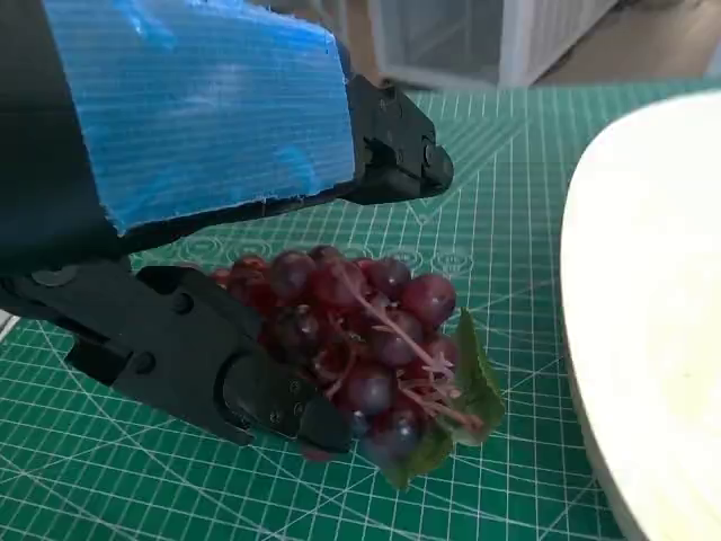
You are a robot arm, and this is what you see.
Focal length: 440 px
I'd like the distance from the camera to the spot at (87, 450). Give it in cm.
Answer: About 19.0 cm from the camera.
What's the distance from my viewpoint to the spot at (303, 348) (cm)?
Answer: The spot at (303, 348) sits about 13.2 cm away.
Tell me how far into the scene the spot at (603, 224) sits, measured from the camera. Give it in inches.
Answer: Close to 6.9 in.
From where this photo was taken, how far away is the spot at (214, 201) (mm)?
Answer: Somewhere near 61 mm.
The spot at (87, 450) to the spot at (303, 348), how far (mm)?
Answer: Estimated: 128 mm.
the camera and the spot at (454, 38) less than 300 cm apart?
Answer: yes
